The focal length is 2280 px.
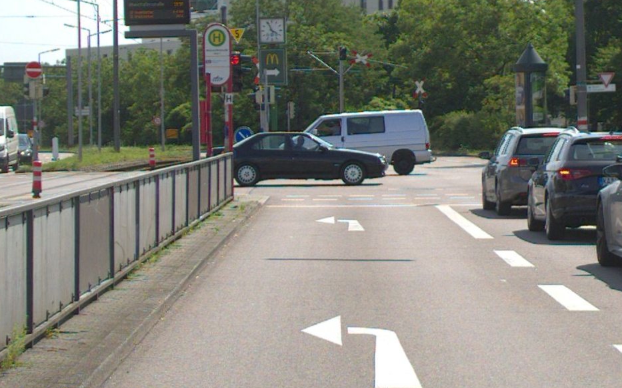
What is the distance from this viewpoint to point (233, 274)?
71.9 ft

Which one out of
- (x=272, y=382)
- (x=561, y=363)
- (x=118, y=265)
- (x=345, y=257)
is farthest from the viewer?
(x=345, y=257)

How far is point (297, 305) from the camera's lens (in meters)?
18.6

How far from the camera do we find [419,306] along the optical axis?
1851cm

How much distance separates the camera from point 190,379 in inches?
525

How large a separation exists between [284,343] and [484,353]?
57.1 inches

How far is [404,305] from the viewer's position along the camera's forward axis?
18.5m

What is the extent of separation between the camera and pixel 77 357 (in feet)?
44.8

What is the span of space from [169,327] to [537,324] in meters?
2.72

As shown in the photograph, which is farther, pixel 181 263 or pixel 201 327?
pixel 181 263

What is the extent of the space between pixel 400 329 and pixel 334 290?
141 inches

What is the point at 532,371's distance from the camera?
13987 mm

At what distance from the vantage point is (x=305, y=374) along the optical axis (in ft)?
45.3

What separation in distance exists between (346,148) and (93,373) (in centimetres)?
4444

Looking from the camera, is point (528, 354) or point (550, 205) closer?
point (528, 354)

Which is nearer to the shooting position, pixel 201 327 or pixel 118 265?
pixel 201 327

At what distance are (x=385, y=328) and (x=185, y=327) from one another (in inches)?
57.1

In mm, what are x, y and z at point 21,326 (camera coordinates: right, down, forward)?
(-1675, 763, 13302)

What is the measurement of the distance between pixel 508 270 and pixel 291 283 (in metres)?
2.65

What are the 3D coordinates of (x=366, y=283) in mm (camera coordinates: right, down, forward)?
(509, 821, 20997)

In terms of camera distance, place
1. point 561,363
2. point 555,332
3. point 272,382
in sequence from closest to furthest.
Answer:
point 272,382 → point 561,363 → point 555,332

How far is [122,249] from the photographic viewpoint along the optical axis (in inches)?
744

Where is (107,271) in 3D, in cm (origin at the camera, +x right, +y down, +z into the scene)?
(-158, 59, 1774)
